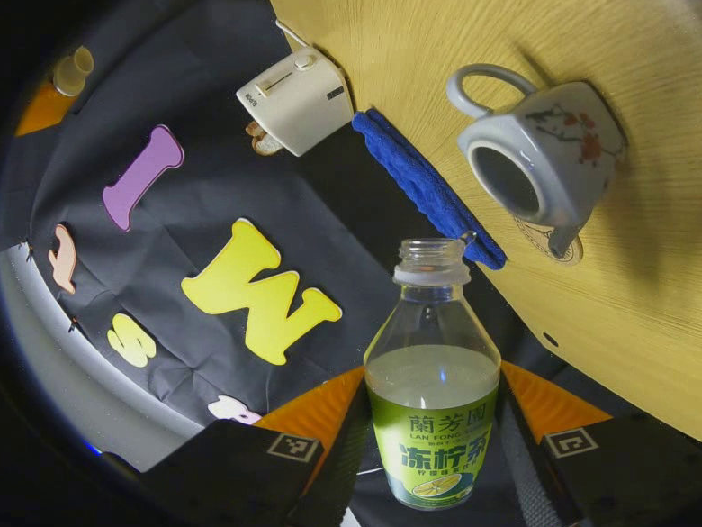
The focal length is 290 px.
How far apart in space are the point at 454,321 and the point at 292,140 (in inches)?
19.29

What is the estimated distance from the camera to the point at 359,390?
113 millimetres

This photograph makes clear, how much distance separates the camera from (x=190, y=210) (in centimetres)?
64.1

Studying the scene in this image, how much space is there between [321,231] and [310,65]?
1.267 ft

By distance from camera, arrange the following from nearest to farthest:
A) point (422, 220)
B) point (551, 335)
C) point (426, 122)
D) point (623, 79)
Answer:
point (623, 79) → point (426, 122) → point (551, 335) → point (422, 220)

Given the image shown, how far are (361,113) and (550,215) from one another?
39.0cm

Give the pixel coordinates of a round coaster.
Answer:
[558,249]

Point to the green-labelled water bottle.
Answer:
(433, 387)

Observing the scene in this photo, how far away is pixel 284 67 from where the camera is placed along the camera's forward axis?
0.352 metres

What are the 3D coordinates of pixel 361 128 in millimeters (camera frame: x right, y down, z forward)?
(5, -231, 396)

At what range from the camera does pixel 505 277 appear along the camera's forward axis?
0.464m

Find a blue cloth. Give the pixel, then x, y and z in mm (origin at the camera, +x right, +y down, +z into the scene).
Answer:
(429,190), at (109, -119, 387)

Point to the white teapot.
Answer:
(544, 159)

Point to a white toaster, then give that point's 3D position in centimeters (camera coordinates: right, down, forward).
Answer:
(298, 100), at (-9.8, -27.3, 37.1)

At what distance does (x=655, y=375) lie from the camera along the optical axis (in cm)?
16.6

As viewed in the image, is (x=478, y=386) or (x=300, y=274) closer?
(x=478, y=386)

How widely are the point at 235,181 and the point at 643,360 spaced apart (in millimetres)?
817

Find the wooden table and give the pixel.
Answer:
[699, 215]

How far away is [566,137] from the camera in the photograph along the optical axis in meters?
0.066

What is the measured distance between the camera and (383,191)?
0.604 meters

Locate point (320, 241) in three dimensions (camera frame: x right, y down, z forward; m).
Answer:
(-0.068, -0.053, 0.637)

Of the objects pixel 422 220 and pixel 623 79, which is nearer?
pixel 623 79

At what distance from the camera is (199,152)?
0.596 meters
